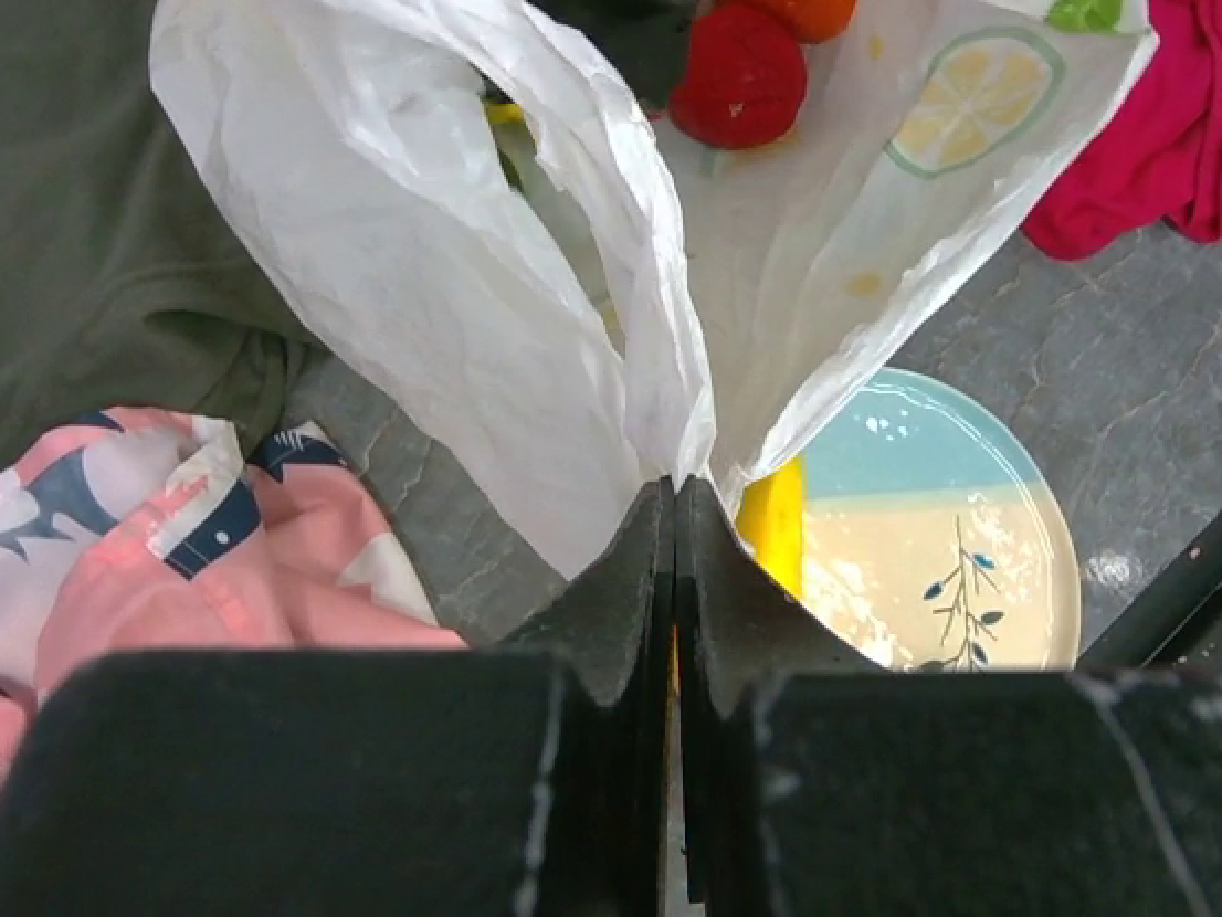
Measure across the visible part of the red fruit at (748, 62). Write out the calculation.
Real size ≈ 6.4 cm
Edges: (722, 149), (764, 14)
Size in pixels = √((764 - 722)² + (149 - 14)²) = 141 px
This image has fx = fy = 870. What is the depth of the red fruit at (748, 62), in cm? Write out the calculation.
Depth = focal length · real size / size in pixels = 870 · 6.4 / 141 = 39.5 cm
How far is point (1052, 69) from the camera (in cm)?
26.4
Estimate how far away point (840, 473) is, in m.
0.41
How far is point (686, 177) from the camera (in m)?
0.43
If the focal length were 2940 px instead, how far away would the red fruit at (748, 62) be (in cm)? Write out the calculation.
Depth = focal length · real size / size in pixels = 2940 · 6.4 / 141 = 133.4 cm
